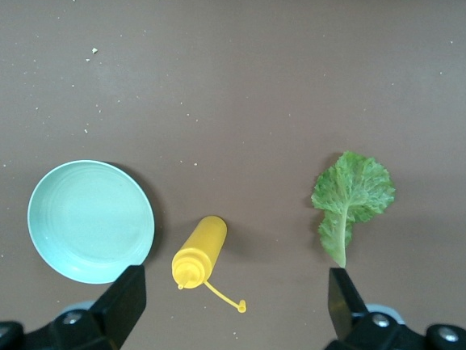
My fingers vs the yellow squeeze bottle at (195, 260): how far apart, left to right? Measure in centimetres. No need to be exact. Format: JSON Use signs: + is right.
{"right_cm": -6}
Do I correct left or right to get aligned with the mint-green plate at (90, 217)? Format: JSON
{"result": "left"}
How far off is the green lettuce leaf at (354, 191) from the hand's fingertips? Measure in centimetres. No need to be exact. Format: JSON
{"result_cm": 34}
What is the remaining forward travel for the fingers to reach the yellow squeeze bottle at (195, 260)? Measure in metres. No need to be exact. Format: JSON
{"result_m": 0.18}
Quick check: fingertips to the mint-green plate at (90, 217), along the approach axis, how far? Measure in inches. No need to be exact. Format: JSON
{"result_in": 13}
